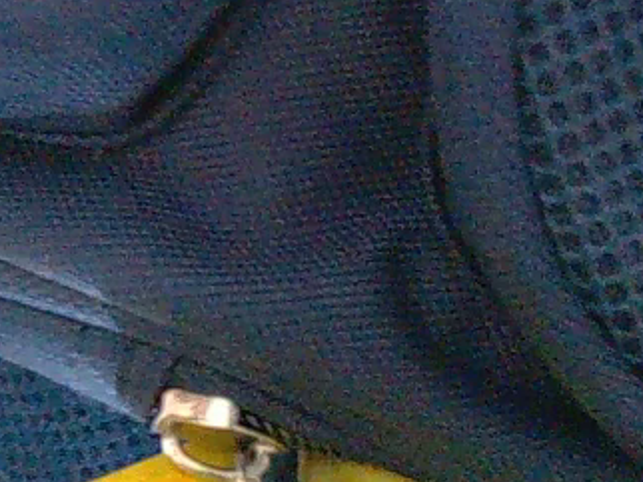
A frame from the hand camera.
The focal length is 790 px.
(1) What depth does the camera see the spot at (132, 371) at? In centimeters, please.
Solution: 7.9 cm from the camera.
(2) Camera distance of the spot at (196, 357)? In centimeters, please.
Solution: 7.9 cm.
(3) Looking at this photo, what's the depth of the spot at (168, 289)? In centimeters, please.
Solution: That's 7.7 cm.
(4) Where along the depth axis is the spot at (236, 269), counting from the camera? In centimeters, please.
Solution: About 7.9 cm from the camera.
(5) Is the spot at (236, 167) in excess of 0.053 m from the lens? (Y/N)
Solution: Y
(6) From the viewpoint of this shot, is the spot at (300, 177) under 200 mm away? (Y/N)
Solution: Y
